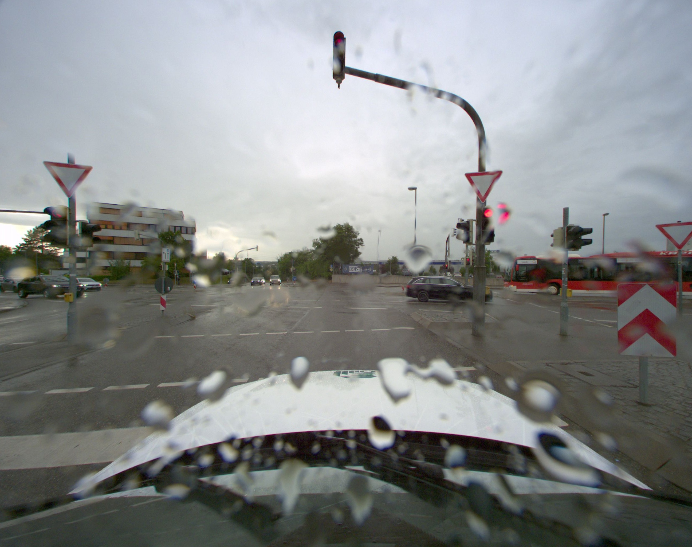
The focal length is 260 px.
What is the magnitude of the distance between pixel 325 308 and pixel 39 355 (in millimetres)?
8342

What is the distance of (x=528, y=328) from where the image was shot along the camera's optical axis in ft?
24.4

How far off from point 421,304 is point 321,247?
45396 millimetres

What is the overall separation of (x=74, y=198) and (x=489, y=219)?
9441 mm

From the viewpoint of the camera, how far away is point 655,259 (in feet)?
62.5

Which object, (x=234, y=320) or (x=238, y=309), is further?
(x=238, y=309)

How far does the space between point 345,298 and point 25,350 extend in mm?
12654

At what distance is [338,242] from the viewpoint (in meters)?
47.2

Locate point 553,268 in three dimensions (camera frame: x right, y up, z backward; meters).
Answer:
(16.44, 0.33, -21.03)

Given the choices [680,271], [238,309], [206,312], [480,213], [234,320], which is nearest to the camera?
[480,213]

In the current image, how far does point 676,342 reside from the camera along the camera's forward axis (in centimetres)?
597

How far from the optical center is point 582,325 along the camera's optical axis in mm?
2933

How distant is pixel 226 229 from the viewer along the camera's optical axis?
38804 millimetres

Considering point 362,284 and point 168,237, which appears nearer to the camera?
point 362,284

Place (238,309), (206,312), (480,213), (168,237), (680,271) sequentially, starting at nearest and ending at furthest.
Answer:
1. (480,213)
2. (206,312)
3. (238,309)
4. (680,271)
5. (168,237)

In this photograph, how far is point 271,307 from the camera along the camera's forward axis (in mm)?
12367

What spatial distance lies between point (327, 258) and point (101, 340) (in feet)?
152

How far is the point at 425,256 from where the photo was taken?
1965 cm

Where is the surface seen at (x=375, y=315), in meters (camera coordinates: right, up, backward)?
(0.87, -1.55, -9.28)

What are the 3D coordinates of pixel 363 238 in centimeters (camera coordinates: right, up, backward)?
(244, 642, -5082)

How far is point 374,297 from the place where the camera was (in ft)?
53.8

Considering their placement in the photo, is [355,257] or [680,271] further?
[355,257]

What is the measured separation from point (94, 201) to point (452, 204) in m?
8.53
